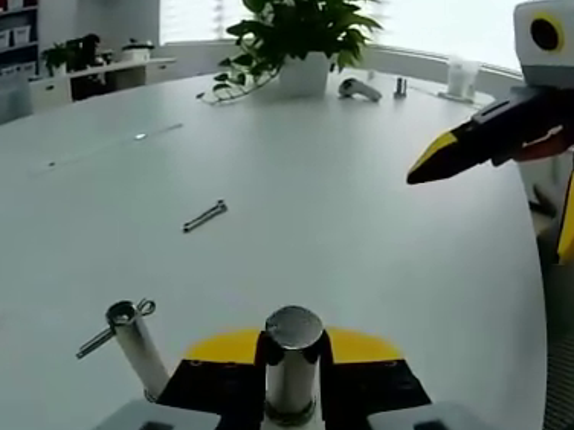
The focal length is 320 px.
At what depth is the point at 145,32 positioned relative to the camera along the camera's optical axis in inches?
144.59

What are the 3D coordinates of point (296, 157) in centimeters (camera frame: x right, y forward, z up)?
(1.3, 42.4, 7.6)

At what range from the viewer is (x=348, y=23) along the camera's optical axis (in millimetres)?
716

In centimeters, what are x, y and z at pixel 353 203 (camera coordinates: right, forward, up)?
(6.7, 32.0, 1.1)

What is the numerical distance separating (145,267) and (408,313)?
0.19 meters

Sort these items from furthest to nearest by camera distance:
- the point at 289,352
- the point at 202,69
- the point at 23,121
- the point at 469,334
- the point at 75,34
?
the point at 75,34
the point at 202,69
the point at 23,121
the point at 469,334
the point at 289,352

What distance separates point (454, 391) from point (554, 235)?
218 millimetres

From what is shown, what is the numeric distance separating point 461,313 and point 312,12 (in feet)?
2.62

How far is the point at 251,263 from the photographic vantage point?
234 mm

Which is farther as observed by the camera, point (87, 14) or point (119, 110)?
point (87, 14)

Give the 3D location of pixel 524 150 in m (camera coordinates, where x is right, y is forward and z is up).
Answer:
(0.190, 0.203, 0.048)

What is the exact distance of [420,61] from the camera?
199.7cm

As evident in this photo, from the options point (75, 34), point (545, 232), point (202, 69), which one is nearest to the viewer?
point (545, 232)

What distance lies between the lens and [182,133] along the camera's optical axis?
513mm

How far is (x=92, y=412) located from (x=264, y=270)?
0.494 feet

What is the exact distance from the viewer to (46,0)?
302.0 cm

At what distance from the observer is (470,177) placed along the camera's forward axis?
1.302 ft

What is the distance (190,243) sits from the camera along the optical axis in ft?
0.82

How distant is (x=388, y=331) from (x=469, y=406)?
70 mm

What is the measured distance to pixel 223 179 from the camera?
359 mm

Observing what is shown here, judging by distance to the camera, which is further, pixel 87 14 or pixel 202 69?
pixel 87 14

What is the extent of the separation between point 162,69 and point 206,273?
3.28m
